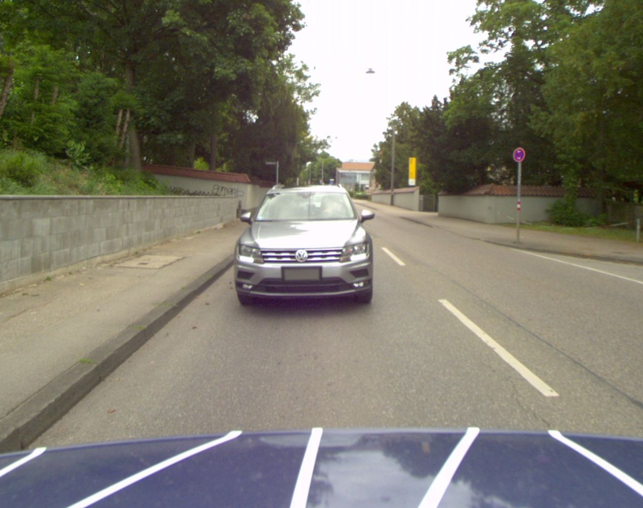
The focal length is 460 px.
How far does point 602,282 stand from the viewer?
890 centimetres

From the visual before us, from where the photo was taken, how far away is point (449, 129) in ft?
78.2

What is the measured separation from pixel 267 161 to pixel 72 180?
47.1ft

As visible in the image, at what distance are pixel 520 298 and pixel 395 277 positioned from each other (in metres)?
2.26

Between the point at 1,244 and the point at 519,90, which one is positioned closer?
the point at 1,244

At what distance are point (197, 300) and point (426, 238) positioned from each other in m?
11.2

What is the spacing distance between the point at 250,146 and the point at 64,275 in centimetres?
2049

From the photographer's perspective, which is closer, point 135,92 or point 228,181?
point 135,92

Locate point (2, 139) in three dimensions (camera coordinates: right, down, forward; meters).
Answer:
(-7.65, -2.76, 10.75)

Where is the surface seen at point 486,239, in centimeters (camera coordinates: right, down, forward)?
(598, -58, 1693)

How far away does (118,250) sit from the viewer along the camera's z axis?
29.7ft

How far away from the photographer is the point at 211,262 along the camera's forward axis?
10.0 meters

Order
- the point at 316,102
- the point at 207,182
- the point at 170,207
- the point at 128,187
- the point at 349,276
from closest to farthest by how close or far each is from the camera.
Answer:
the point at 349,276, the point at 170,207, the point at 128,187, the point at 207,182, the point at 316,102

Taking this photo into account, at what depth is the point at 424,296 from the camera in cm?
725

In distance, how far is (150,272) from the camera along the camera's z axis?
852 centimetres

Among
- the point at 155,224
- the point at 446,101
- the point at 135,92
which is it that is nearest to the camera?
the point at 155,224

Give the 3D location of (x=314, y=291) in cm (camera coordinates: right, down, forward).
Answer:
(-9, 41, 554)

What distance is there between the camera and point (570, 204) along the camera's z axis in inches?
879

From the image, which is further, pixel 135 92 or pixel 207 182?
pixel 207 182

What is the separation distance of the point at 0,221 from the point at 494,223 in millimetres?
21803

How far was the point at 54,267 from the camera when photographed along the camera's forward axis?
6.92m

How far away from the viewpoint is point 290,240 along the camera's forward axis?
5894mm

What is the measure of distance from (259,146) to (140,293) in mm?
21355
